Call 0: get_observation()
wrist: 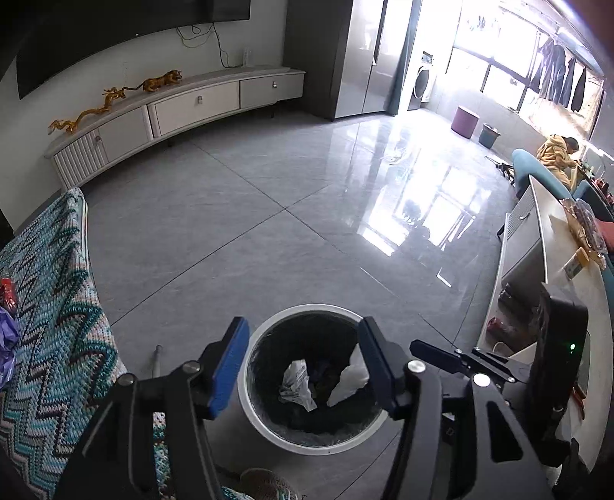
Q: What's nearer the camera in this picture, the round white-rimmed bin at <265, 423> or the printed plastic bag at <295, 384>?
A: round white-rimmed bin
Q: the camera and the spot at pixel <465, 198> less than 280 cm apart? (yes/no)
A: yes
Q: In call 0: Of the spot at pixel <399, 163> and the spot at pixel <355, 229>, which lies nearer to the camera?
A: spot at pixel <355, 229>
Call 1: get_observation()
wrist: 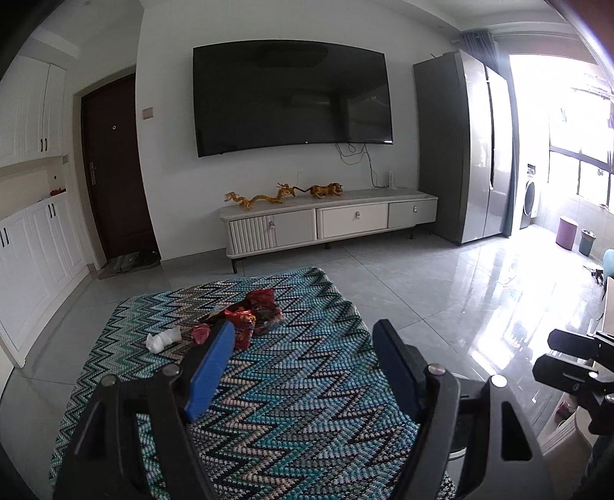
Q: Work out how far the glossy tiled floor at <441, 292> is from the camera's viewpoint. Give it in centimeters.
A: 123.2
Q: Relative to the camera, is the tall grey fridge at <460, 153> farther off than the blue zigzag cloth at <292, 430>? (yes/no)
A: yes
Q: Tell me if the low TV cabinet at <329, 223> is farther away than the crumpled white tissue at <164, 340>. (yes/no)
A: yes
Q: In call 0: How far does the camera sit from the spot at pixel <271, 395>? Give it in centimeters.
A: 44.8
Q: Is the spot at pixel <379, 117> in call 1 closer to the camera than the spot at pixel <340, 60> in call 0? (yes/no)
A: no
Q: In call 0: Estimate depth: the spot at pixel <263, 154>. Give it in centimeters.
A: 119.5
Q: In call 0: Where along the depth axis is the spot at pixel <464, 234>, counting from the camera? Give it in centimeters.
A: 98.4
